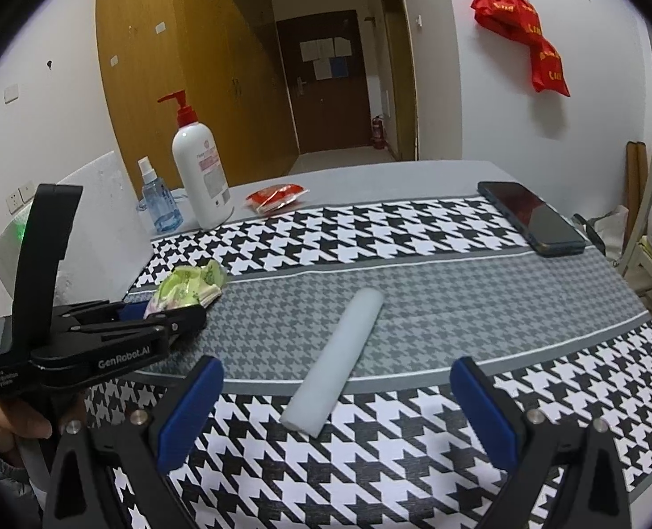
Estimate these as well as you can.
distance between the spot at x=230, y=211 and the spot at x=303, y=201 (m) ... 0.109
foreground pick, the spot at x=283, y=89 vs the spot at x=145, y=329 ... spot at x=145, y=329
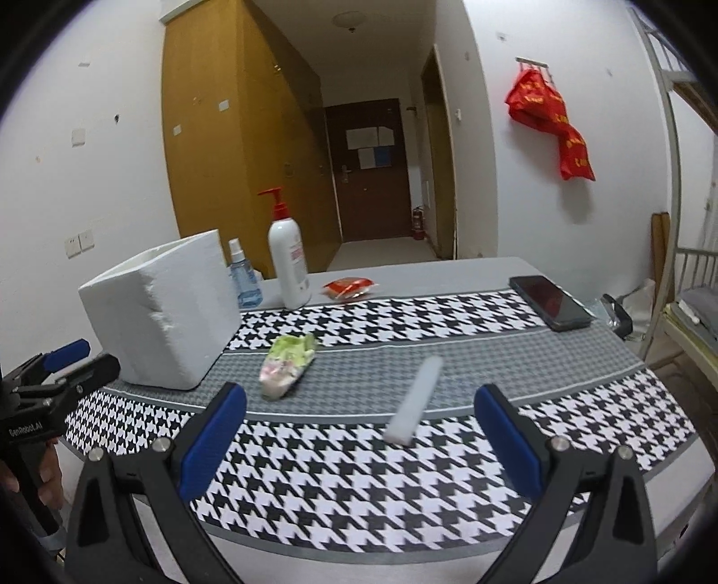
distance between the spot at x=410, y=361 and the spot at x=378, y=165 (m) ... 3.753
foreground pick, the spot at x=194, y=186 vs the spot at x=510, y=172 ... spot at x=510, y=172
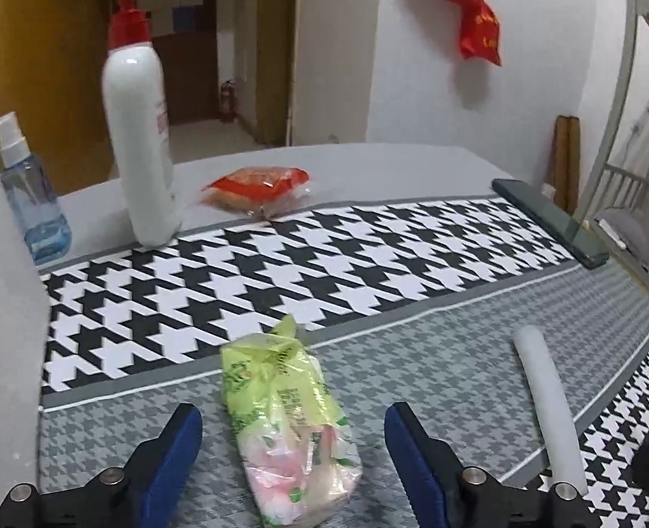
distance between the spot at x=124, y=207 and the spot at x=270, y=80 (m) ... 2.518
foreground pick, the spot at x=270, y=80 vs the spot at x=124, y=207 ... spot at x=124, y=207
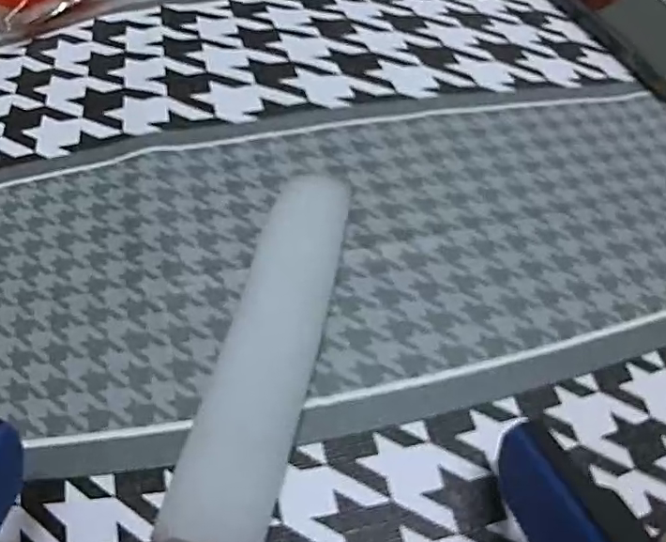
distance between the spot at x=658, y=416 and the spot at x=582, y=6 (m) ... 0.225
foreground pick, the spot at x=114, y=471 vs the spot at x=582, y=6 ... spot at x=114, y=471
